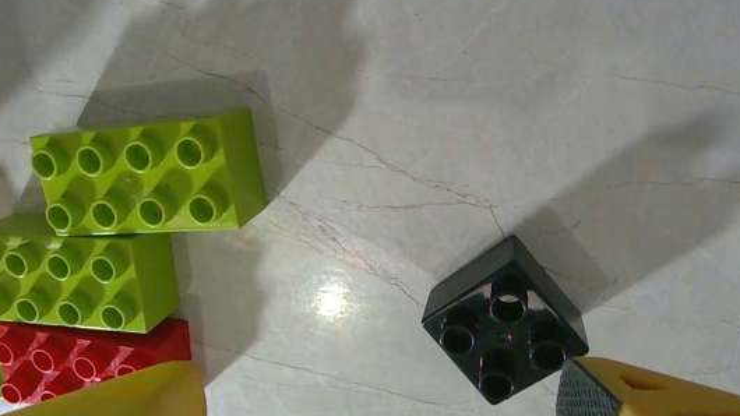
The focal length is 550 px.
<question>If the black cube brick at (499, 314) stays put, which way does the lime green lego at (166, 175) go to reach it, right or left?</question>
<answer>right</answer>
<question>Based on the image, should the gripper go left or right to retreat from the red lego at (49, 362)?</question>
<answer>right</answer>
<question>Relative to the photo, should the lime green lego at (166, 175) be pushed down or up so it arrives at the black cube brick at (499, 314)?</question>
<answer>down</answer>
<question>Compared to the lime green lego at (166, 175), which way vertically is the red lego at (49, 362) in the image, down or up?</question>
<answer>down</answer>
